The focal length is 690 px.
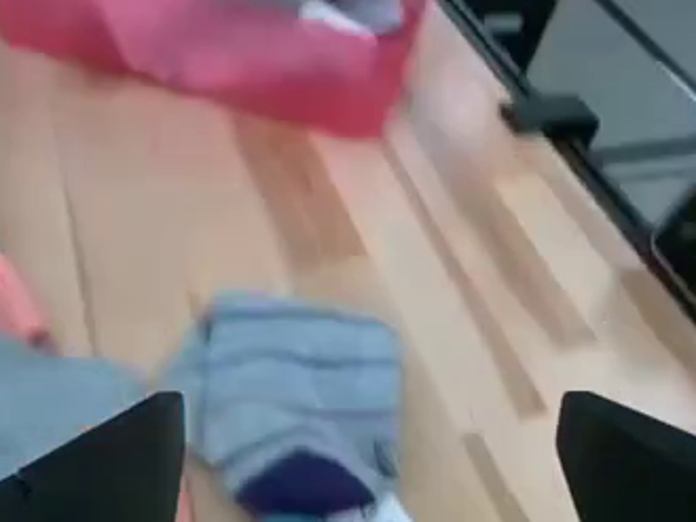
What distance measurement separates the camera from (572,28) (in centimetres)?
219.3

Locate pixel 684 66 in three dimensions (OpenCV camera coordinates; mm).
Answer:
(1010, -582, 2134)

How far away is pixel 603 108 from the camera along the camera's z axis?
192.0cm

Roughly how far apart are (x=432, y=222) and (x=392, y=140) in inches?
2.57

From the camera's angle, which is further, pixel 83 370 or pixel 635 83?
pixel 635 83

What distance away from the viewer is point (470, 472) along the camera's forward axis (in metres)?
0.263

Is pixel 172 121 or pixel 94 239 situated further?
pixel 172 121

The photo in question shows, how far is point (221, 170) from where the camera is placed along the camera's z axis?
35.6 cm

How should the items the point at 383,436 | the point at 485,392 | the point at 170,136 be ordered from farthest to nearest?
the point at 170,136 > the point at 485,392 > the point at 383,436

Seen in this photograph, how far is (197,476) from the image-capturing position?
242 millimetres

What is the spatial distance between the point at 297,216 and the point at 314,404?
0.122 meters

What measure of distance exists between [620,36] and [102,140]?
2.173 metres

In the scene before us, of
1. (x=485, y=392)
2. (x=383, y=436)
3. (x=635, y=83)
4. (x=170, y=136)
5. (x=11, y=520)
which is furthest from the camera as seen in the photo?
(x=635, y=83)

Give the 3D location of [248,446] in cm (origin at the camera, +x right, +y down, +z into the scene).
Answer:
(-3.5, 6.5, 23.4)

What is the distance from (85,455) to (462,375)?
0.232m

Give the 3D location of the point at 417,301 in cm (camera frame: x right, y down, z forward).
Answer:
(3.2, 1.9, 31.9)

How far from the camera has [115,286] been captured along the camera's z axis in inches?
11.64

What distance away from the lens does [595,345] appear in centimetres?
31.8

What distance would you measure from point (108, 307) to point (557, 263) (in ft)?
0.715

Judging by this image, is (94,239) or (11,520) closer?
(11,520)

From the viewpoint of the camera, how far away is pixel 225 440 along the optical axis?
237mm

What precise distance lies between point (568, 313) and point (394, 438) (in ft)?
0.409

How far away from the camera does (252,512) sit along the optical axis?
9.21 inches
